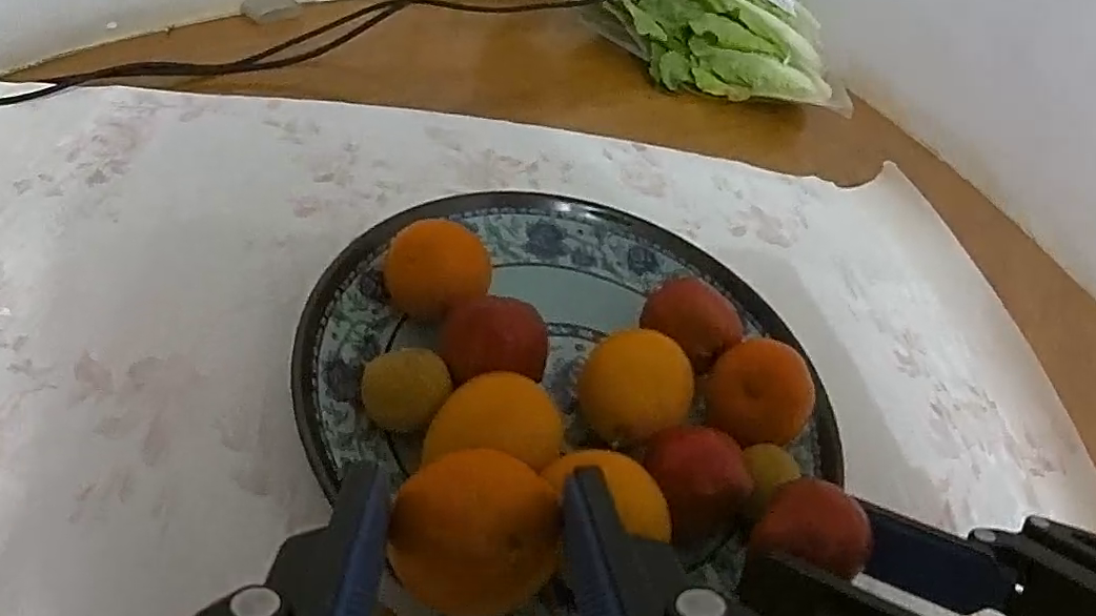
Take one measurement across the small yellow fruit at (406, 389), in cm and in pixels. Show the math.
Actual span ≈ 2.2 cm
Opposite edges: (406, 349), (406, 432)
Apparent span = 432 - 349 = 83 px
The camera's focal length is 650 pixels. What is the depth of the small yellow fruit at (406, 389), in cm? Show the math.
Distance = focal length × actual span / apparent span = 650 × 2.2 / 83 = 17.2 cm
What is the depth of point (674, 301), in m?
0.205
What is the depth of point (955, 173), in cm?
50.3
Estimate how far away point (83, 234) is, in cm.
21.2
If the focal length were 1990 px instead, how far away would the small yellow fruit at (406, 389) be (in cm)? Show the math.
Distance = focal length × actual span / apparent span = 1990 × 2.2 / 83 = 52.7 cm
